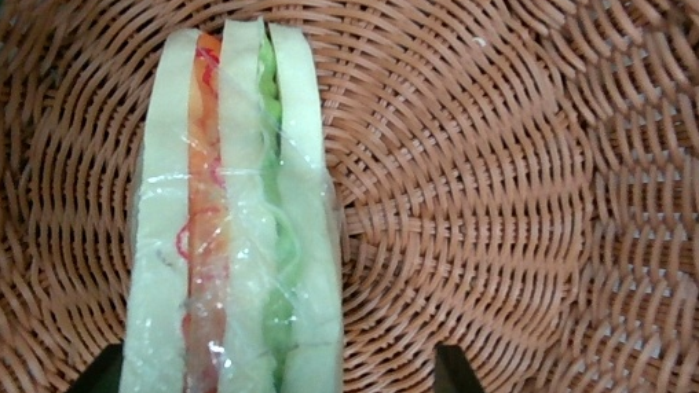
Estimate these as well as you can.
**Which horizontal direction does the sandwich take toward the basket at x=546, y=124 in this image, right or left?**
Right

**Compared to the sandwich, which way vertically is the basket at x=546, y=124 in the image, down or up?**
Up

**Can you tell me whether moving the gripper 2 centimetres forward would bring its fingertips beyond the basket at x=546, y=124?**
No

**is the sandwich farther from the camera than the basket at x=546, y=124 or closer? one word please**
Closer

